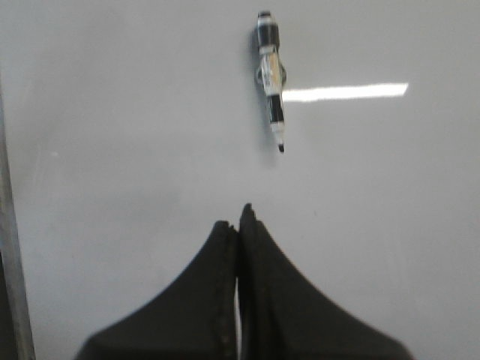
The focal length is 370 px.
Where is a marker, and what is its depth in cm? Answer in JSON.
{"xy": [271, 73], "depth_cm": 35.2}
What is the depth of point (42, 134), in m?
0.388
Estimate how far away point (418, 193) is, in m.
0.381
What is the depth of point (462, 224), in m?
0.383
